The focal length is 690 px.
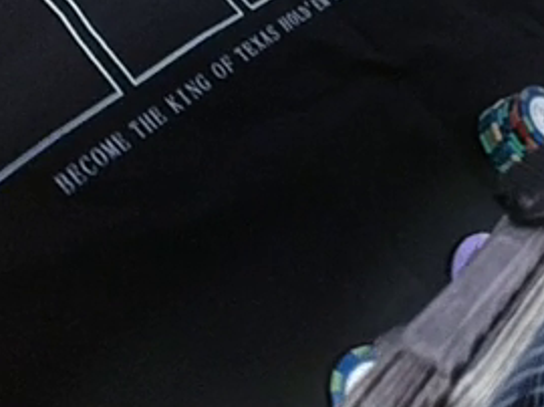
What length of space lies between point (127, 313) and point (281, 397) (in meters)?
0.06

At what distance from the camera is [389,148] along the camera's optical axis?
32.2 centimetres

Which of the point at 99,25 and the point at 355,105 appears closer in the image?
the point at 99,25

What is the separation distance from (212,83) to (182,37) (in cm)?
2.5

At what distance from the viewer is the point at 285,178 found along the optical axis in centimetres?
29.1

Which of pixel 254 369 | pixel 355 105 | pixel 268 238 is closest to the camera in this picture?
pixel 254 369

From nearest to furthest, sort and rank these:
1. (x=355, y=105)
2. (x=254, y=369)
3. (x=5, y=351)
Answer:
(x=5, y=351)
(x=254, y=369)
(x=355, y=105)

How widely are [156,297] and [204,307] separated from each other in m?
0.02

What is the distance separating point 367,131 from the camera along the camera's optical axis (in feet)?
1.05

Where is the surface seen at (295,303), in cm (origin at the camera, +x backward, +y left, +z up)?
(-27.1, -0.9, -3.9)

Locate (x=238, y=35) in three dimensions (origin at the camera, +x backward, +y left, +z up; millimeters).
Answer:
(-308, 16, 76)

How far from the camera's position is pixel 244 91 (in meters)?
0.30

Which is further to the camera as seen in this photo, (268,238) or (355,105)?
(355,105)

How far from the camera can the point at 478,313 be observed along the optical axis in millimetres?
93

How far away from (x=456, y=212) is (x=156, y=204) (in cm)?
14.9

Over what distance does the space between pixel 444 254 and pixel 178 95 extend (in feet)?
0.46

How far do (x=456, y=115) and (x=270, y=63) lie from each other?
109mm

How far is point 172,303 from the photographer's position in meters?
0.25

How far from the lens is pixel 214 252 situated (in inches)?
10.38

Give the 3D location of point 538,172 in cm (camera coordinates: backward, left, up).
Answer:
(-10.9, -4.5, 0.5)

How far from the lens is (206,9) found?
0.30 meters

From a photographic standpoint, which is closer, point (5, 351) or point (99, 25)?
point (5, 351)

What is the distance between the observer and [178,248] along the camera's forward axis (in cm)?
25.8
